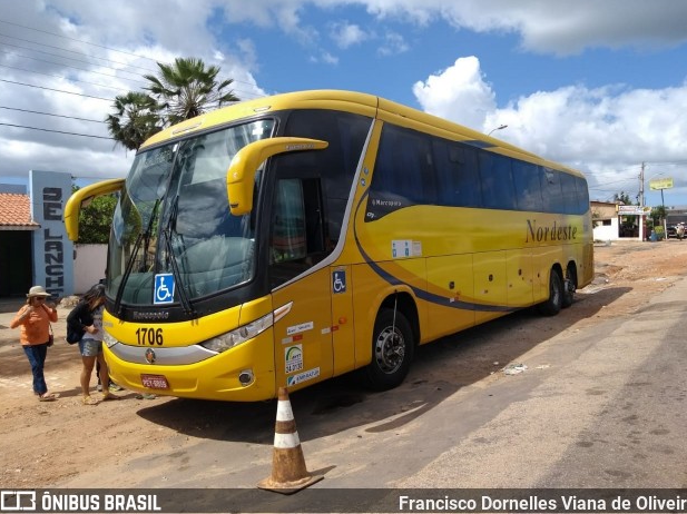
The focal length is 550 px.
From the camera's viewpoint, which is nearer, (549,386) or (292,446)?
(292,446)

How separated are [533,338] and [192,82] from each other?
1830 centimetres

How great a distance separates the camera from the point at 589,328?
10.8 metres

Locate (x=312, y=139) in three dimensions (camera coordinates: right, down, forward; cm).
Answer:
(-33, -126, 589)

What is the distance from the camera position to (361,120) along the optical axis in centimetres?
666

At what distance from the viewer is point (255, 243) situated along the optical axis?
526 centimetres

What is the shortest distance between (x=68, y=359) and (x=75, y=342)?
354cm

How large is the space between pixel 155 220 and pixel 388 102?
3426 millimetres

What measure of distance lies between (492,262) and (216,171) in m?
5.74

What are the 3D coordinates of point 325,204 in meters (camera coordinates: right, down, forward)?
(-0.20, -0.58, 6.03)

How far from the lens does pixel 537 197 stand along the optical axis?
39.9 ft

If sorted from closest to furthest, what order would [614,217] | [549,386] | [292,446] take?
[292,446]
[549,386]
[614,217]

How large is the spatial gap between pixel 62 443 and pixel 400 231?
459 cm

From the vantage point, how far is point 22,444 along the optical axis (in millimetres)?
5877

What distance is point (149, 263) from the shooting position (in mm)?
5667

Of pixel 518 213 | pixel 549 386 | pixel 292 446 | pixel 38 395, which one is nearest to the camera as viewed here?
pixel 292 446

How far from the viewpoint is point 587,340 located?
9134mm

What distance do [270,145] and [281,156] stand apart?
0.52m

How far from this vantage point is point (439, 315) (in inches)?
317

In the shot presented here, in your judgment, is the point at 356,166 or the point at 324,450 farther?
the point at 356,166

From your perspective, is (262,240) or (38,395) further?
(38,395)

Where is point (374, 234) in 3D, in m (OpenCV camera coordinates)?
(0.38, -0.28, 6.72)

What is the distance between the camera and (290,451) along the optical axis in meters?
4.31
